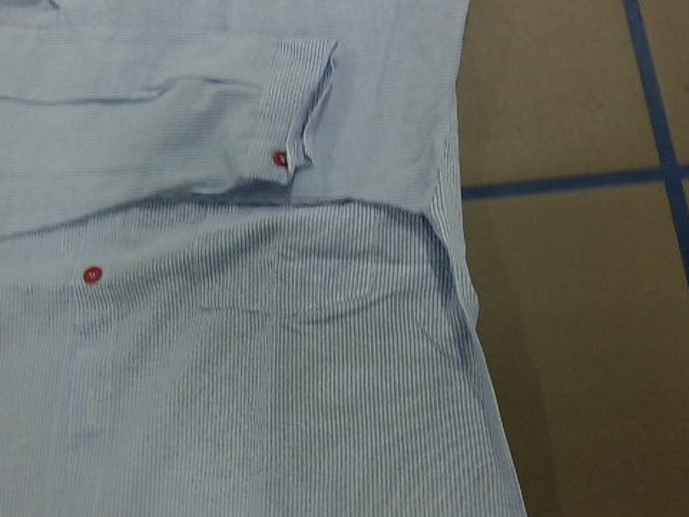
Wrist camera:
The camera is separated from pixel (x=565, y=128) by 43cm.
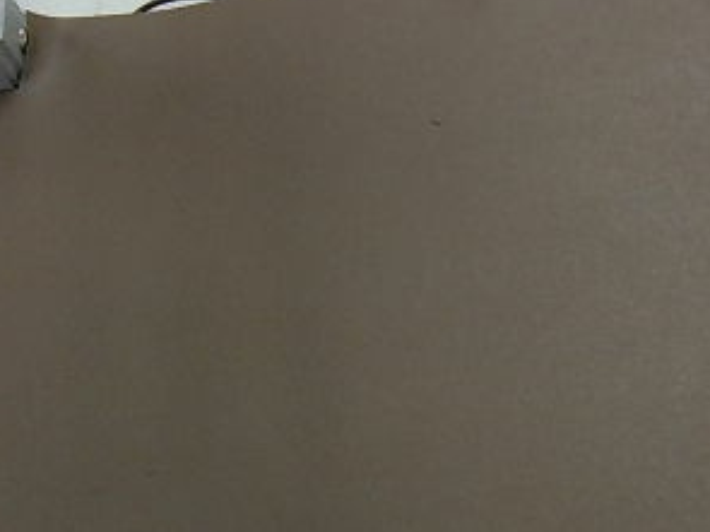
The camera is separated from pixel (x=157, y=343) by 38cm.
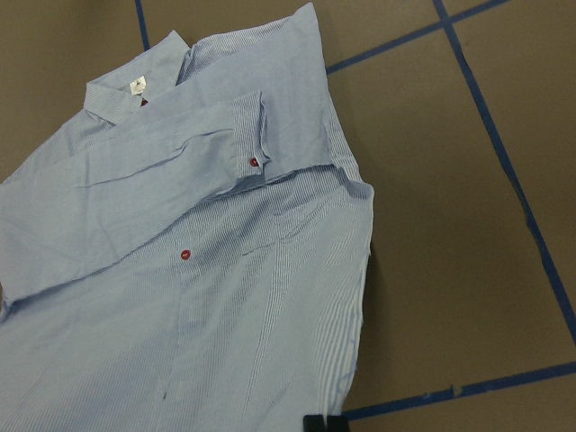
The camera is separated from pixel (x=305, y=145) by 52cm.
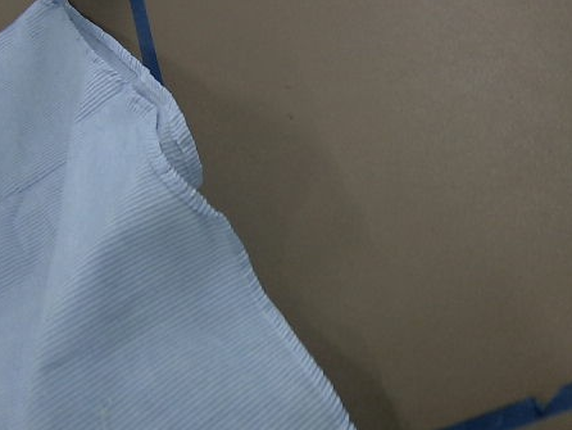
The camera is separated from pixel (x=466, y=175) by 29cm.
